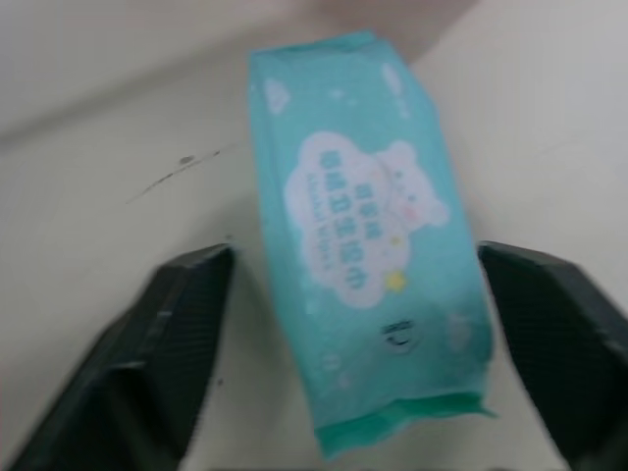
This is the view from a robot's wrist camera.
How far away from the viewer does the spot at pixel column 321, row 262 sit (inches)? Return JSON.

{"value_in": 3.3}

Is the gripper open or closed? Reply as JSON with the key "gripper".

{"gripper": "open"}

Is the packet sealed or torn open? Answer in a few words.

It looks sealed.

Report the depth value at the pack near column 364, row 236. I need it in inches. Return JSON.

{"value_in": 3.4}

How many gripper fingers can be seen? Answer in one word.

Two

